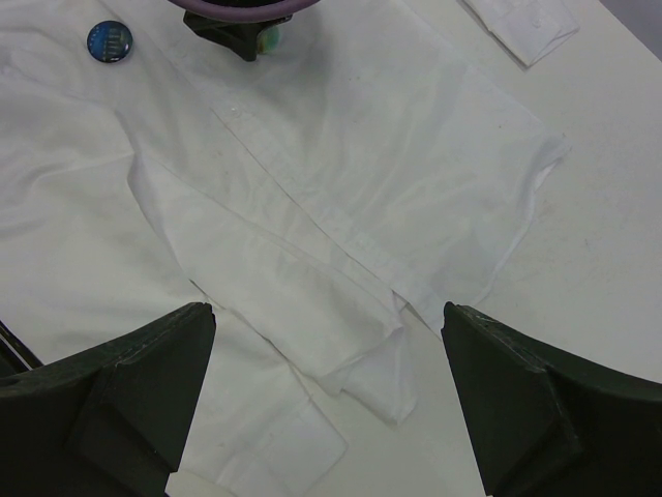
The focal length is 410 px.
**Measured only along the gripper's pointing direction, how far away from the fingertips is the blue badge? Roughly is fine.**
32cm

**How much left-right adjustment before the fingers are lined up with the blue badge? Roughly is fine.**
left by 21cm

